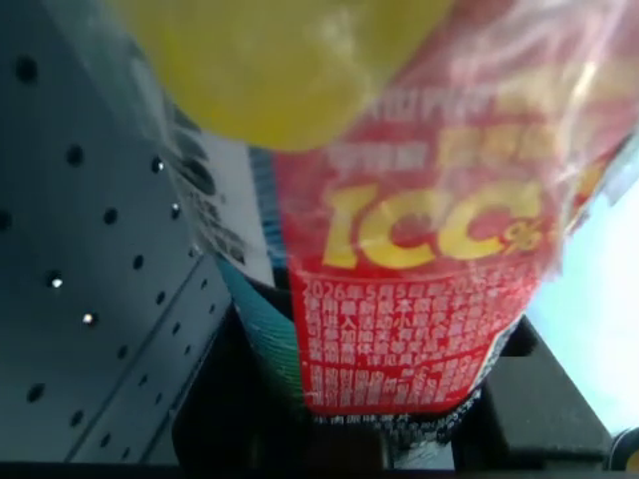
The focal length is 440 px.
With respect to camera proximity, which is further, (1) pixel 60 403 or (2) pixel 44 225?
(1) pixel 60 403

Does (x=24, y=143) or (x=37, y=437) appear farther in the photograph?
(x=37, y=437)

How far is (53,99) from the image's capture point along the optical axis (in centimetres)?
10.5

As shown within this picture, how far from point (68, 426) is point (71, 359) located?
0.026 m

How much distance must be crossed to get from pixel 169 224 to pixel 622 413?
0.309m

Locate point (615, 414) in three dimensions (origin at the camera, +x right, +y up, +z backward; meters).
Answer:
(0.198, -0.117, -0.283)

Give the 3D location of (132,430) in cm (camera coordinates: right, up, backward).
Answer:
(-7.9, -8.1, -18.4)

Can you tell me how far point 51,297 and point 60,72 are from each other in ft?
0.195

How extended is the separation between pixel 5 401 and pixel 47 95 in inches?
3.19

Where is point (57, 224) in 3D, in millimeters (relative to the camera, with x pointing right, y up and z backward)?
(-69, 4, -117)

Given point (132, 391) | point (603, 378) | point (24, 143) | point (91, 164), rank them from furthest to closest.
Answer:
point (603, 378), point (132, 391), point (91, 164), point (24, 143)

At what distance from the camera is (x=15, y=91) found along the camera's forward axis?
3.77 inches

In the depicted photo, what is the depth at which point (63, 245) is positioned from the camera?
12.1cm

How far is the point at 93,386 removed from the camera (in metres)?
0.152

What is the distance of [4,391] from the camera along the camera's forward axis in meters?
0.116

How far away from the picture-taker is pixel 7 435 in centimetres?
12.1

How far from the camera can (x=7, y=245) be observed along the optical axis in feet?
0.342

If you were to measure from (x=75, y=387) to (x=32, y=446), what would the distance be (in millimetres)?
19

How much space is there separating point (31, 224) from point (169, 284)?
0.075 m

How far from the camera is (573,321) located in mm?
313

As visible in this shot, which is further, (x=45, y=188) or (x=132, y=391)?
(x=132, y=391)

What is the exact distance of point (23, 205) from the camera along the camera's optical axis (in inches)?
4.16

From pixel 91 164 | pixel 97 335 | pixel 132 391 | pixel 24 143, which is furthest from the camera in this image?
pixel 132 391
